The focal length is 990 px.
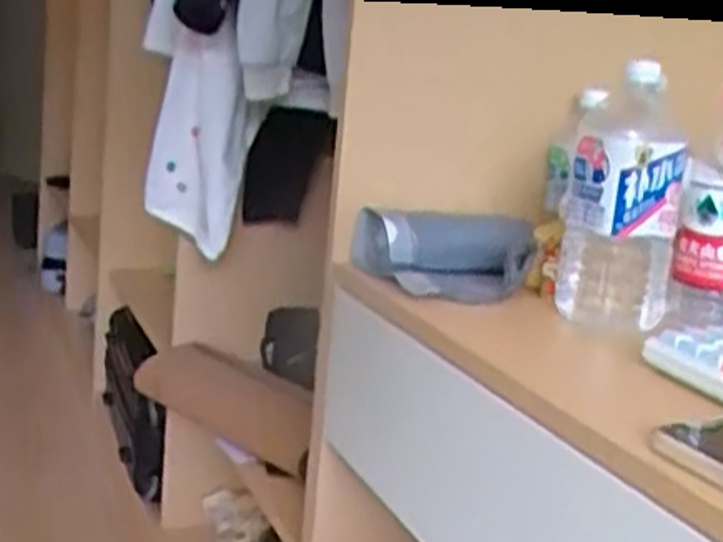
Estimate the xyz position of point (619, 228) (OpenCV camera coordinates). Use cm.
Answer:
(21.4, -3.5, 81.8)

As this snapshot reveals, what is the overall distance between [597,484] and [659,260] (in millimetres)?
396

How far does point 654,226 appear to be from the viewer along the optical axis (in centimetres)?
82.9

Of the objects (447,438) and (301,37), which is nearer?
(447,438)

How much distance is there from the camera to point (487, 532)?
117.3cm

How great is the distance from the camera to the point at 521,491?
45.22 inches

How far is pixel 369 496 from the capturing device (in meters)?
1.106

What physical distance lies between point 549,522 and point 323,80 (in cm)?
83.6

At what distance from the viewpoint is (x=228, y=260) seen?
1.979m

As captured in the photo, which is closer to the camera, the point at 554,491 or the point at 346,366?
the point at 346,366

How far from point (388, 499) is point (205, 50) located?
0.846 metres

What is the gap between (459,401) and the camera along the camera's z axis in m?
1.048

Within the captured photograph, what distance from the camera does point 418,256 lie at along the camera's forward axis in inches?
36.76

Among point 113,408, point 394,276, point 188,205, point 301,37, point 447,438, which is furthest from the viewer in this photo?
point 113,408

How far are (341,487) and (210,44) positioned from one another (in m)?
0.813

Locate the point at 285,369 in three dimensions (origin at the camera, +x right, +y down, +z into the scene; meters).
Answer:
(-0.124, 0.161, 1.614)

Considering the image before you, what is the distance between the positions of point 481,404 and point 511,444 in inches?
3.16

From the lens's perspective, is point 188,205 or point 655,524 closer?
point 655,524

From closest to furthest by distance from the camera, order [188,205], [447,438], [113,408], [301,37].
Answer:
[447,438], [301,37], [188,205], [113,408]

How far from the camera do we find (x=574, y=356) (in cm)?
82.4

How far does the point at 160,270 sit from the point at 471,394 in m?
1.897

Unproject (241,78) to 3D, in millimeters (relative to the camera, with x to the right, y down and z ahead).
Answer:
(-187, -301, 1558)

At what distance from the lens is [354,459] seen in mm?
1058
